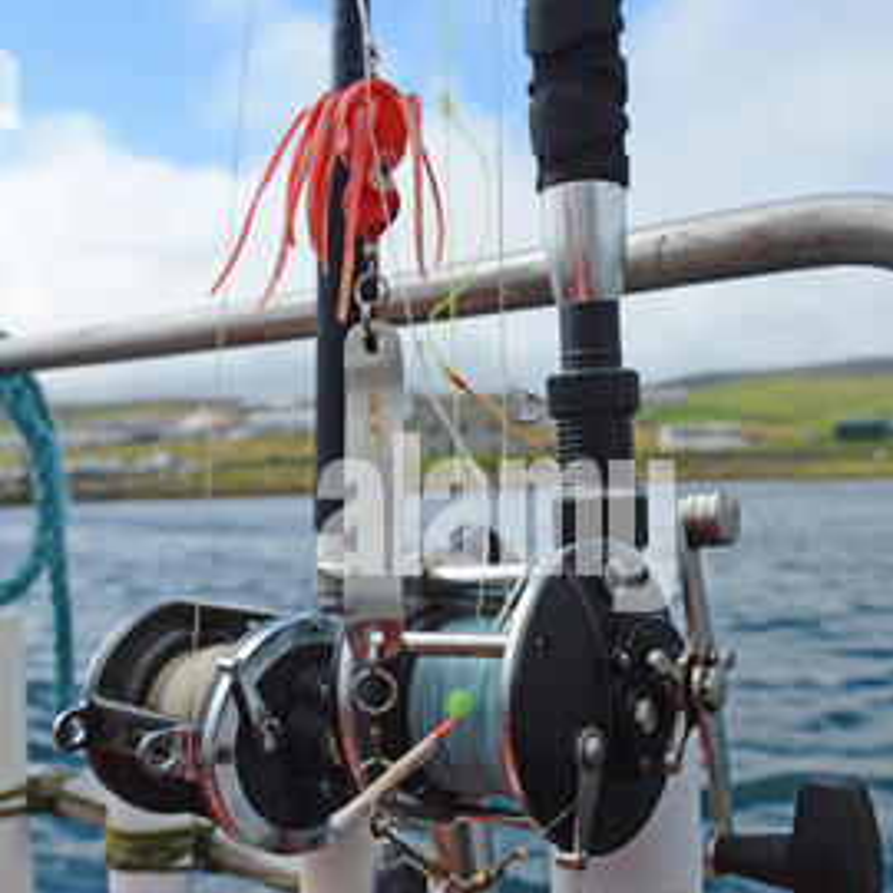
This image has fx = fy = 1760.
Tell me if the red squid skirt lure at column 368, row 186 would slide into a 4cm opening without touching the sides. No.
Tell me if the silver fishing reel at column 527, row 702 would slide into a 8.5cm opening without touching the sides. No.
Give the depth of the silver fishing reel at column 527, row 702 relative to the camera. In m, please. 0.612m.
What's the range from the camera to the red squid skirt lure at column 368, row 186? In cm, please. 72.3cm.
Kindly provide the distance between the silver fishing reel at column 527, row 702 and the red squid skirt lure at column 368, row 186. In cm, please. 24.0cm.
